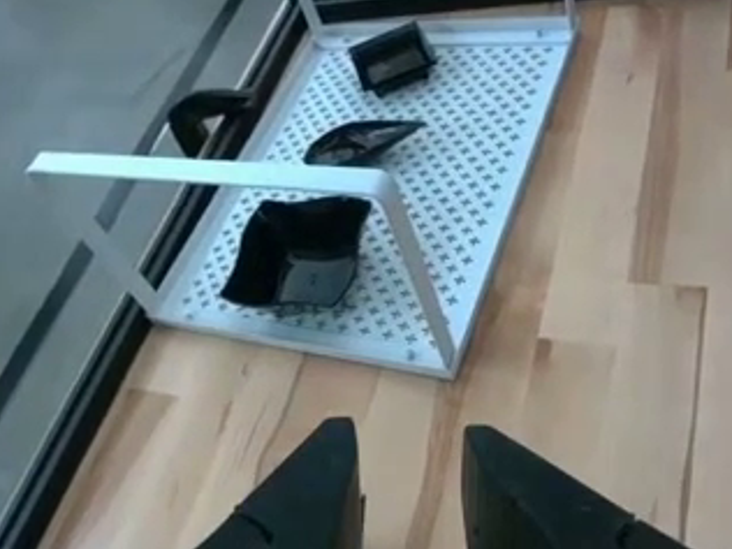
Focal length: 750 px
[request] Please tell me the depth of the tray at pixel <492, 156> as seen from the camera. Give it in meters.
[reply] 0.532
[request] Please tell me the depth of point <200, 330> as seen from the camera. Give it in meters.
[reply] 0.516
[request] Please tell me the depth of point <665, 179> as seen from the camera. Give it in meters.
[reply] 0.479
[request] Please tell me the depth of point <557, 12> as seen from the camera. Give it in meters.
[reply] 0.618
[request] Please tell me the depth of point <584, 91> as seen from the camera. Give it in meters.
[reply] 0.551
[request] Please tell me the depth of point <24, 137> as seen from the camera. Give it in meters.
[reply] 2.508
